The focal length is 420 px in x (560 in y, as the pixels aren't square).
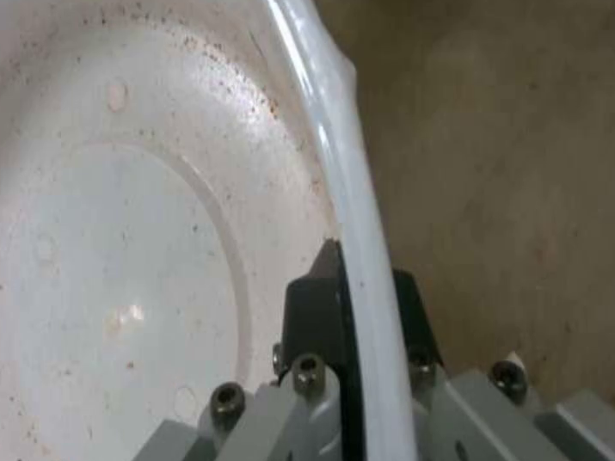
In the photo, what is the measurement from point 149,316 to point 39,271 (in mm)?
53

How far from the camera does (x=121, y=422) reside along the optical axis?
0.595ft

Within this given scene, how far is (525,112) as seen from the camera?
2.478ft

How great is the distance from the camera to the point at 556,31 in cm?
74.6

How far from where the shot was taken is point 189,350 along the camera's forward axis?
0.180 meters

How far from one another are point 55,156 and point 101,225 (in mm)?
32

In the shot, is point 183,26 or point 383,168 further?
point 383,168

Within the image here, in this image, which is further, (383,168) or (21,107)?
(383,168)

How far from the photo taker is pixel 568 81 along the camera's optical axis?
0.756 meters

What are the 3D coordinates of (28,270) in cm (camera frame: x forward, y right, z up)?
(18.6, -12.4, -1.3)

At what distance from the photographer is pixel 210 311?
18.0 centimetres

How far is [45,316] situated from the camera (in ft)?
0.607

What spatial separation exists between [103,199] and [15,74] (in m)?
0.054

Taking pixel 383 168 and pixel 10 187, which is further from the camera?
pixel 383 168

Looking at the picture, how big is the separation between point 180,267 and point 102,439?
2.59 inches

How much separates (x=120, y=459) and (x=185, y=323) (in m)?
0.052

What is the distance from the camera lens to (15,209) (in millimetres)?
186

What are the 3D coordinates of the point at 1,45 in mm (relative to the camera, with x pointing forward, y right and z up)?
(173, -127, 58)

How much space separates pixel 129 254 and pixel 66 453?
0.232 feet

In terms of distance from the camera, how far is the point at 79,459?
181mm

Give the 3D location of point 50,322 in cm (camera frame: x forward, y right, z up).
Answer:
(18.5, -11.4, -3.0)
